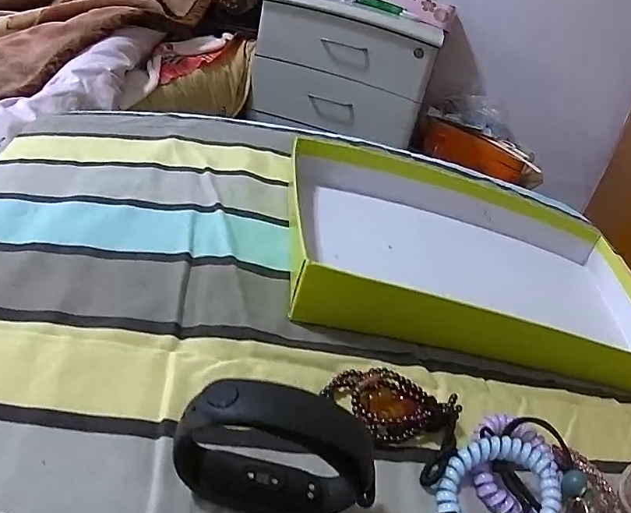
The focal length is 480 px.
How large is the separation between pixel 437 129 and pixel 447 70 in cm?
25.5

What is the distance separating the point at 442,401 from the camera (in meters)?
0.208

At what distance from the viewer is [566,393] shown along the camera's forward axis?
0.240m

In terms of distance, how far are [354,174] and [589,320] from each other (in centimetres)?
20.0

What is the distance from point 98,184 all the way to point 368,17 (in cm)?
84.4

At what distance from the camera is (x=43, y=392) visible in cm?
15.5

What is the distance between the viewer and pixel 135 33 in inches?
31.30

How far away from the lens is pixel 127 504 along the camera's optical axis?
0.431 ft

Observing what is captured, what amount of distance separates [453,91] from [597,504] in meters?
1.370

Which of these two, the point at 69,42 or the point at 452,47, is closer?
the point at 69,42

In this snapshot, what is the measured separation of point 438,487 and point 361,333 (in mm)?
83

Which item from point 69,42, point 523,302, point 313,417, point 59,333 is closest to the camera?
point 313,417

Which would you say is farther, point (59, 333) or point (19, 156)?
point (19, 156)

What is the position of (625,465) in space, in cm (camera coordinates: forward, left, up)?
(21.3, -18.3, -9.9)

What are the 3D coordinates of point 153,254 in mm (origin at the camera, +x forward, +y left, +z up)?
(236, 82, 3)

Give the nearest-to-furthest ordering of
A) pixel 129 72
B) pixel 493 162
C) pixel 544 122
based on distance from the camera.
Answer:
pixel 129 72
pixel 493 162
pixel 544 122

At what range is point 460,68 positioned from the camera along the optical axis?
1336 millimetres

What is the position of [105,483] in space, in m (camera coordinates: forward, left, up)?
(0.135, 0.069, -0.074)

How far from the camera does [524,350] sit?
239 millimetres

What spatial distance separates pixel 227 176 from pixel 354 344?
15.7 centimetres

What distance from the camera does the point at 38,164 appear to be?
29.0 centimetres

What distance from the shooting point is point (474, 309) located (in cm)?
21.8

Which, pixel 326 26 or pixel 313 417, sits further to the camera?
pixel 326 26
